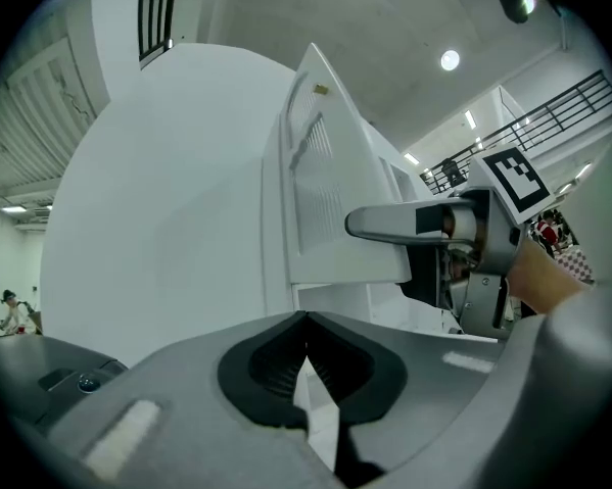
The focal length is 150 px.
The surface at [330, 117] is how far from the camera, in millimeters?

Approximately 191 mm

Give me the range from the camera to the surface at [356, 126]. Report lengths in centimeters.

Approximately 15.4 cm

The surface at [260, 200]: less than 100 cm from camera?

Yes

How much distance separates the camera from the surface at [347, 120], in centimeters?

Approximately 16.3 cm

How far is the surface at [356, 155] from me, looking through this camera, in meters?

Approximately 0.158 m

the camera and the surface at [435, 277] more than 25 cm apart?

No

